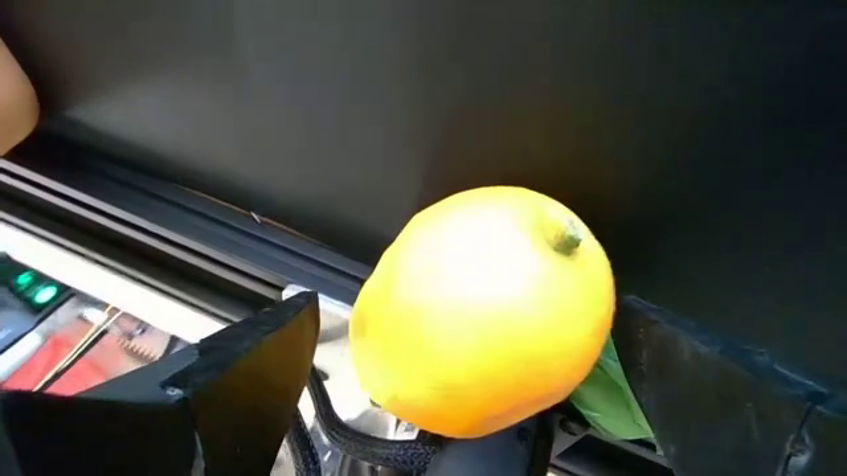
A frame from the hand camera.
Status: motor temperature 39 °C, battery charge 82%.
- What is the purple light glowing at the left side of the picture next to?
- The glowing light is green, not purple.
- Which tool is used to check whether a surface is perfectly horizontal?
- A spirit level.
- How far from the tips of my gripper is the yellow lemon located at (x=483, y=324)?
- My estimate: 2.3 centimetres.
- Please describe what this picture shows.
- A yellow, lemon-like fruit is positioned between two dark gripper fingers, with a dark surface behind it and cables and assorted items below.
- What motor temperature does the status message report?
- The reported motor temperature is 39 °C.
